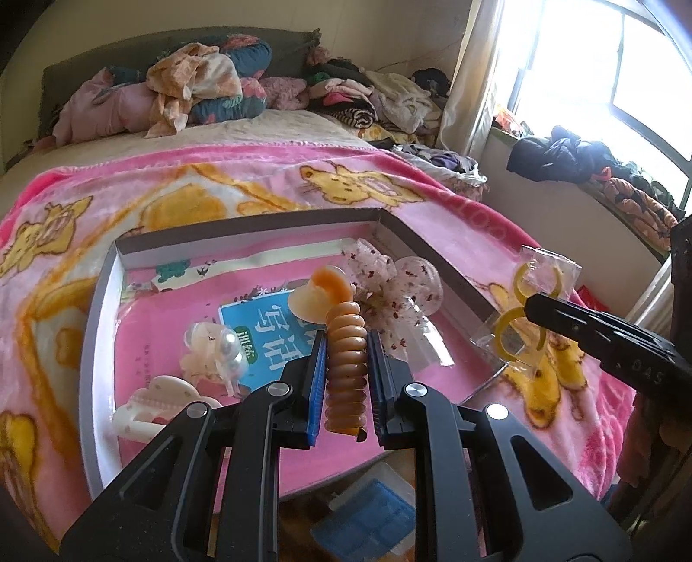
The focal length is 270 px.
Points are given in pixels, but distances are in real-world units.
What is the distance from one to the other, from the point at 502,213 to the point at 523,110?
1.176 meters

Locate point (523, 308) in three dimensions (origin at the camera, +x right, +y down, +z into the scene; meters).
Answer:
(0.119, 0.022, 0.150)

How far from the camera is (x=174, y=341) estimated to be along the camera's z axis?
0.163m

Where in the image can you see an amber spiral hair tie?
[346, 355]

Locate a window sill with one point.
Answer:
(626,219)

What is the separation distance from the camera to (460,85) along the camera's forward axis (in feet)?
4.311

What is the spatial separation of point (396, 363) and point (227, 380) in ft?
0.316

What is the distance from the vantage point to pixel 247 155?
0.495 meters

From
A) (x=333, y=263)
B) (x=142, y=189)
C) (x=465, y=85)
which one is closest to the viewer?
(x=333, y=263)

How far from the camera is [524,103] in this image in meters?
1.550

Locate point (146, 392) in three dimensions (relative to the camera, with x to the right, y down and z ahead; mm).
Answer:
(-109, 64, 106)

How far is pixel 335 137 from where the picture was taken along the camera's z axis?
0.829 m

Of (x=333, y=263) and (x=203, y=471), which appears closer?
(x=203, y=471)

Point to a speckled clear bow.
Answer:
(392, 288)

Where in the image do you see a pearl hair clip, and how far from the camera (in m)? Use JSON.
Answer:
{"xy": [216, 352], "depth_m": 0.128}

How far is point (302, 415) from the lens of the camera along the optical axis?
0.072 metres

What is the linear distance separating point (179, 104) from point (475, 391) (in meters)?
1.160

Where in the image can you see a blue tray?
[376, 515]

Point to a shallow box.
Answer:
[100,303]

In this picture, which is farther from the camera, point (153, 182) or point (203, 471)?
point (153, 182)

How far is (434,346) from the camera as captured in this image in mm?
182

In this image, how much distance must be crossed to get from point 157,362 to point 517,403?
286mm

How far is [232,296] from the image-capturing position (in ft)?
0.687
